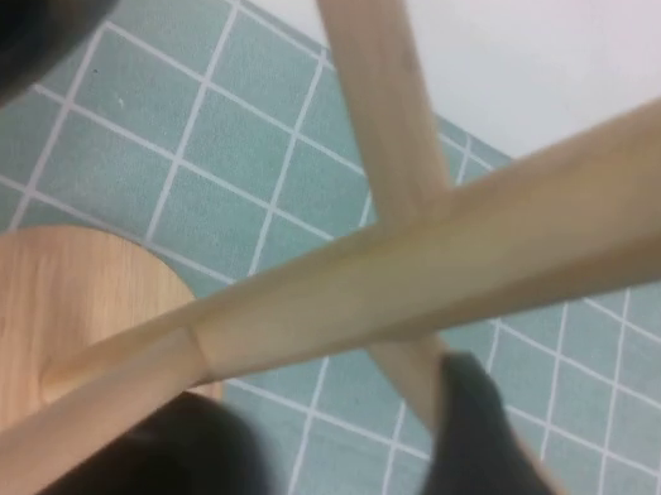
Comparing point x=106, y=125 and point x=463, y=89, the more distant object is point x=463, y=89.
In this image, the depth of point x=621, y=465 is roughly 44.7 cm.
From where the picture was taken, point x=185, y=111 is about 35.2 cm away.
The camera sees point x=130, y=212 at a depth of 32.4 cm.
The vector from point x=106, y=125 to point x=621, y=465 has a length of 34.1 cm.
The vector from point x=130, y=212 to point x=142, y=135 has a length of 3.7 cm.
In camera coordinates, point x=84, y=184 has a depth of 31.6 cm.
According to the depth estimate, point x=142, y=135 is 33.7 cm from the camera.
